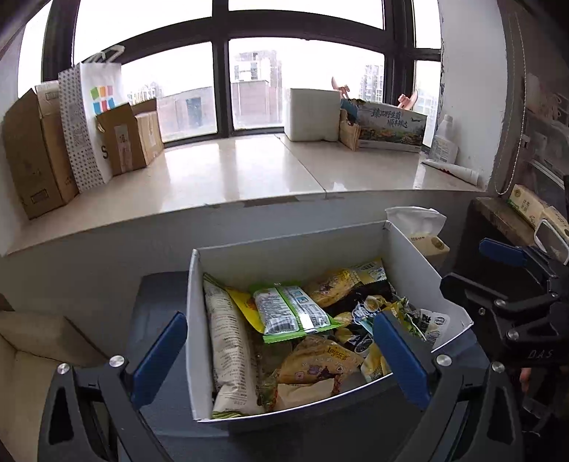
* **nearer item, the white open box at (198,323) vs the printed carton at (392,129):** the white open box
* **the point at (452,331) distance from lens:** 195 mm
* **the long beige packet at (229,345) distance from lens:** 214 mm
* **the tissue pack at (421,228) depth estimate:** 340 mm
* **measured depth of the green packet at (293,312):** 224 mm
